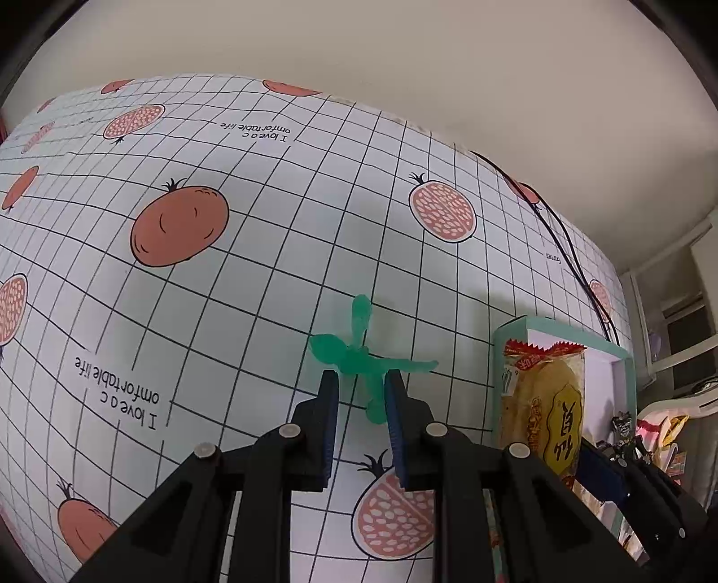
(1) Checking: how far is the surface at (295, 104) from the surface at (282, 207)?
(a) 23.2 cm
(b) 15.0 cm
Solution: b
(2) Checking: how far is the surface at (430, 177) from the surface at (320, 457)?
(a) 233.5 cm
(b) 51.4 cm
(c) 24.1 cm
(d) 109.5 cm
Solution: c
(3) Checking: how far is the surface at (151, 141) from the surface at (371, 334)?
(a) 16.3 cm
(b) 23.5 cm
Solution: b
